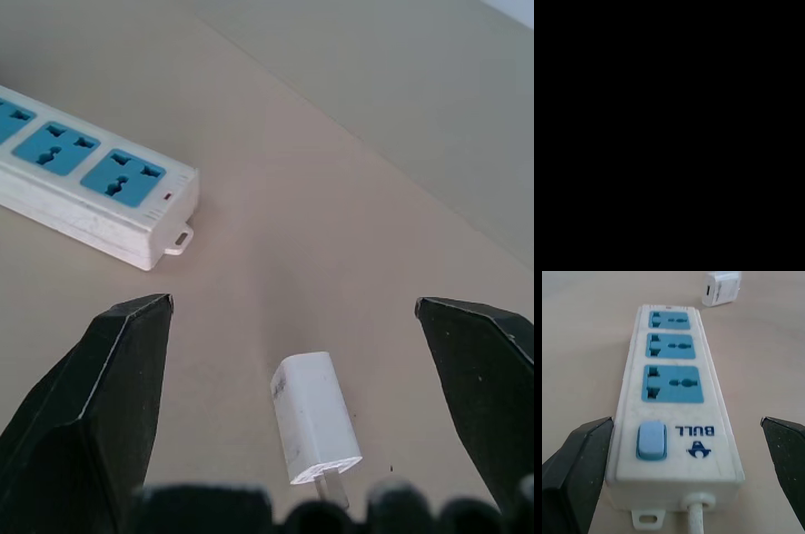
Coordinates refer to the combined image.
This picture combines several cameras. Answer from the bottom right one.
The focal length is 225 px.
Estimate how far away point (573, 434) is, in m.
0.08
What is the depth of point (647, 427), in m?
0.10
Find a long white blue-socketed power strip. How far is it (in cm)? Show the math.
Pixel: (676, 407)
Opposite edges: (614, 427), (721, 396)
Apparent span = √((721 - 614)² + (427 - 396)²) = 111 px
Real span ≈ 5.7 cm
Distance from the camera = focal length · real span / apparent span = 225 · 5.7 / 111 = 11.6 cm
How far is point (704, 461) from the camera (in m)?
0.09
